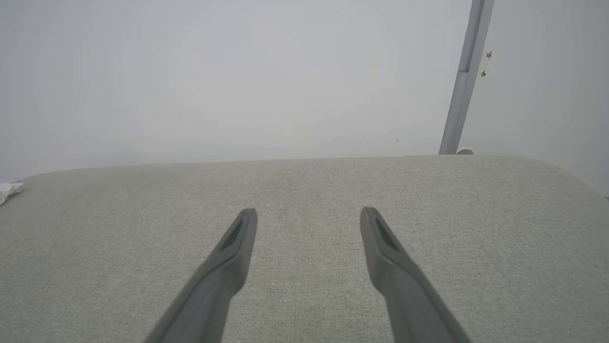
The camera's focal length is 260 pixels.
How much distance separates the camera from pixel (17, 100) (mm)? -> Estimated at 605 millimetres.
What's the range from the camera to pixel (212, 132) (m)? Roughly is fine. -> It's roughly 0.62 metres from the lens.
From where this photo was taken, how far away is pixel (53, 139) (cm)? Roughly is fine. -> Roughly 66 centimetres.
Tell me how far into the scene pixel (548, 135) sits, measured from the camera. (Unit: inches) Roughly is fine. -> Around 25 inches.
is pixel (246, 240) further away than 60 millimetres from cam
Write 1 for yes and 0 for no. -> 1
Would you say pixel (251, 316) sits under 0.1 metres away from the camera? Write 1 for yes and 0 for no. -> 0
